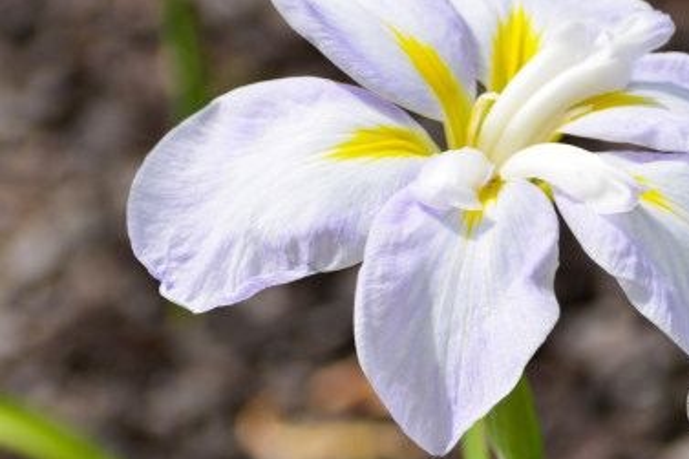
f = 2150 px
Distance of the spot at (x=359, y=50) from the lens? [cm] It's 43.5cm away.
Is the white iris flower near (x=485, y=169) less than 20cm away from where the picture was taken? No
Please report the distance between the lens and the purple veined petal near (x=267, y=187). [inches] 16.4in.
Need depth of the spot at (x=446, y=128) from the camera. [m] About 0.460m from the camera.
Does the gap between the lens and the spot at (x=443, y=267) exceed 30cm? Yes
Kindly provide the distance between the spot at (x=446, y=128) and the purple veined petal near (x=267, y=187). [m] Just about 0.058m.
